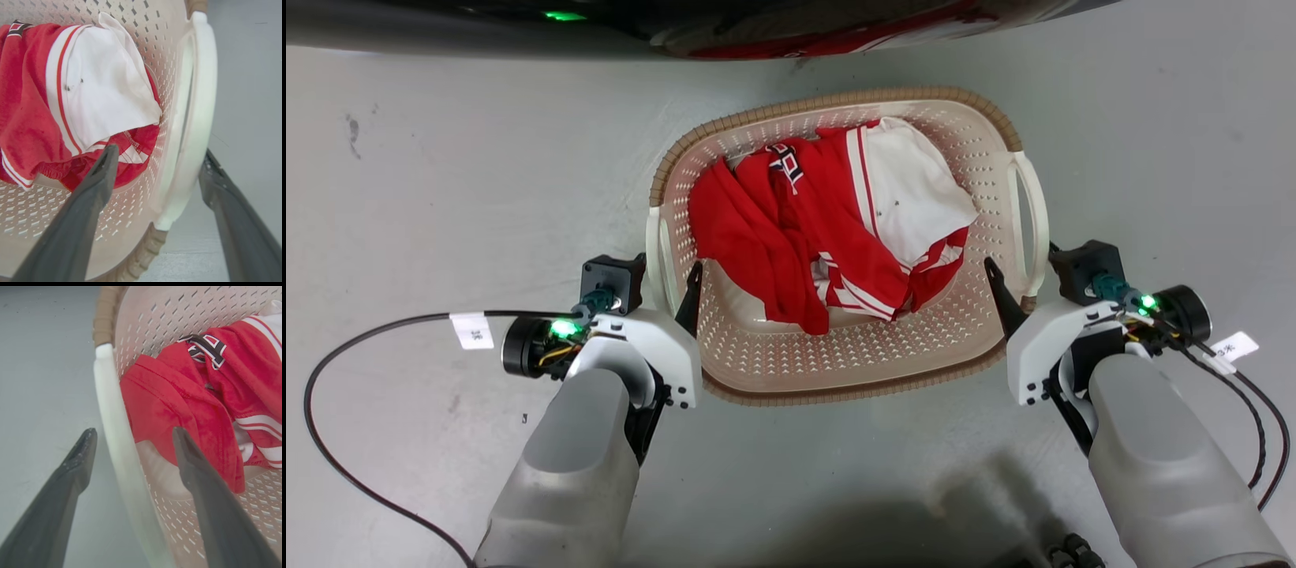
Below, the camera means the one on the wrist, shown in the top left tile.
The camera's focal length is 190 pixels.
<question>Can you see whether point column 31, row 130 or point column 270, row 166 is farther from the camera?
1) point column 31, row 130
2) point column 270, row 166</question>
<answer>2</answer>
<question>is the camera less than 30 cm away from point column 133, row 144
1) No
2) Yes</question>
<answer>2</answer>
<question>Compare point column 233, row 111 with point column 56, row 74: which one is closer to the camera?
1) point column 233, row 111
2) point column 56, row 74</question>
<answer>2</answer>
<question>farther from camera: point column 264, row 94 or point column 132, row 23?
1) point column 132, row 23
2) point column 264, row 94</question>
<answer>2</answer>
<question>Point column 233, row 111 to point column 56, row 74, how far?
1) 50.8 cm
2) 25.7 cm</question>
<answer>2</answer>
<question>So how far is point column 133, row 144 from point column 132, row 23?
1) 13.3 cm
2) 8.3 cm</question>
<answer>1</answer>
